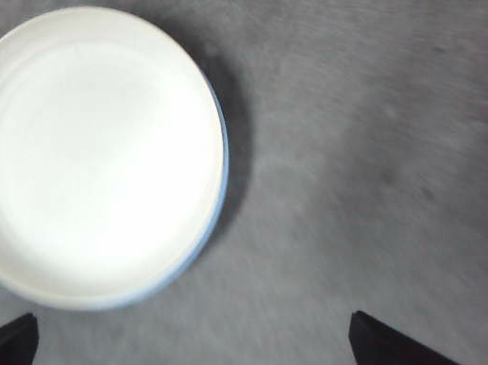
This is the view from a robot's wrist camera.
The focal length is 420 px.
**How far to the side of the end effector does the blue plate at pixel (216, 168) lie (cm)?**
1.4 cm to the right

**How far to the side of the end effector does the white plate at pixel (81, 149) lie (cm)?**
8.3 cm to the left

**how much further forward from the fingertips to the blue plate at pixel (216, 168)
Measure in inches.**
approx. 6.3 in

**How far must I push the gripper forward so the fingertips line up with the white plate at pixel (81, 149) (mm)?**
approx. 210 mm

